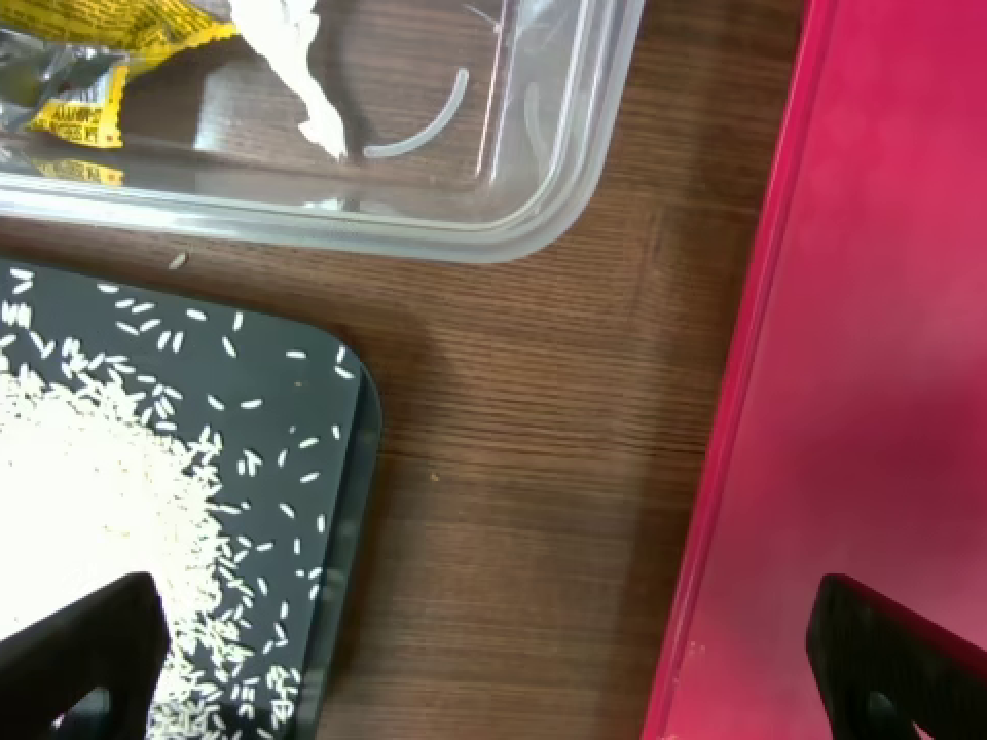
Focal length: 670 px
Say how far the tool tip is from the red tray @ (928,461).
21.6 cm
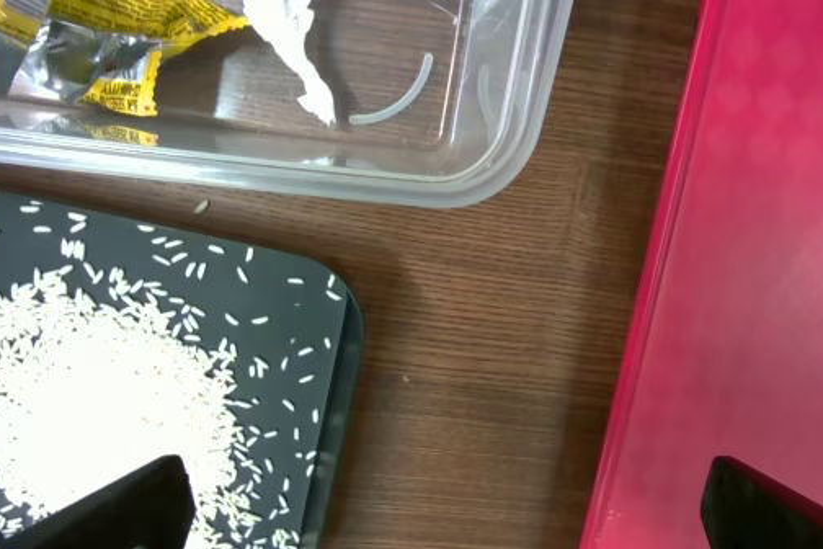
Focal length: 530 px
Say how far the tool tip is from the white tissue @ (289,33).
16.1 cm
